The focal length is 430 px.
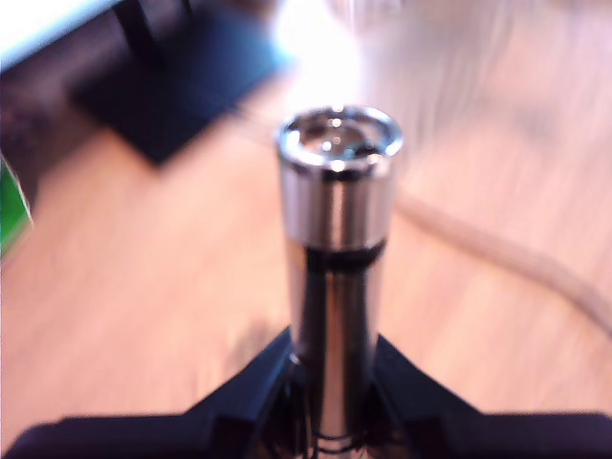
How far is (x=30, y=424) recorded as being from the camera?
276mm

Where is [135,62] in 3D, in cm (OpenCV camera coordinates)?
(-19.5, -19.0, 46.9)

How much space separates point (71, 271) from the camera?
0.338 metres

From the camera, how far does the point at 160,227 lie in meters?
0.349

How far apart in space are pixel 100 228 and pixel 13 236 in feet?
0.249

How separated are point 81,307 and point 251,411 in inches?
11.32

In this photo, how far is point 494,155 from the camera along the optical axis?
1.107 ft

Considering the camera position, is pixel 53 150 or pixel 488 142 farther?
pixel 53 150

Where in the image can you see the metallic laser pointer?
(338, 258)

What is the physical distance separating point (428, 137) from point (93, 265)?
28.7 cm

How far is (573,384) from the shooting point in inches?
9.43

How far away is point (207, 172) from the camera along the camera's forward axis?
376mm

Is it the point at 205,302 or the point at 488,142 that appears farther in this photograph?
the point at 488,142

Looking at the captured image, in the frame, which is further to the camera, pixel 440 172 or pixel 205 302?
pixel 440 172

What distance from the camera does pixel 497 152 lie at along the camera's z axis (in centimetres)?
33.9

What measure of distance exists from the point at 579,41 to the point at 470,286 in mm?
280

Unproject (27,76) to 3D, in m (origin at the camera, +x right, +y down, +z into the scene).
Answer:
(-0.272, -0.152, 0.408)

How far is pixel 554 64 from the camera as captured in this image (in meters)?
0.385
